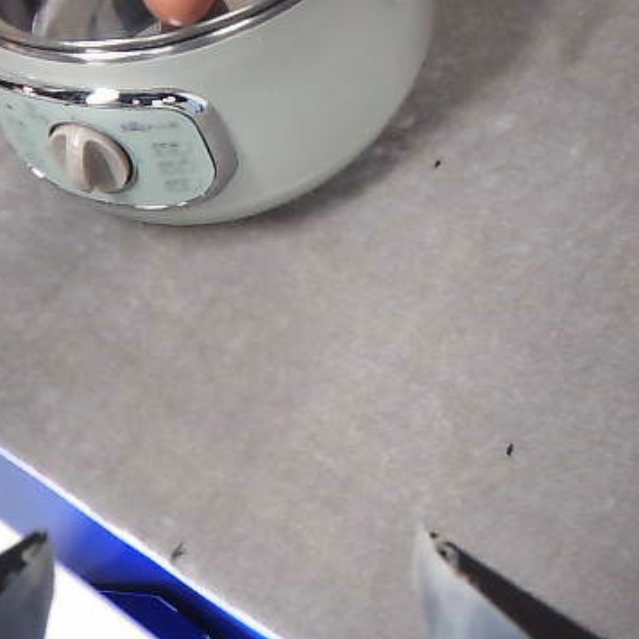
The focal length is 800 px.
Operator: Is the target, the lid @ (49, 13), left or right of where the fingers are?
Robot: Left.
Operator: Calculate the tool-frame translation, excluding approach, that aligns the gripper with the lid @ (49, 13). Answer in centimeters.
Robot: 10.8 cm left, 10.8 cm up.
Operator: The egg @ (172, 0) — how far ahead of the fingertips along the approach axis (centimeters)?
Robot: Roughly 34.3 cm.
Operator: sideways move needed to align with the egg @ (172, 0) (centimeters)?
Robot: 3.8 cm left.
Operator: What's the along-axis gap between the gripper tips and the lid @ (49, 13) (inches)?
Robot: Roughly 14.8 in.
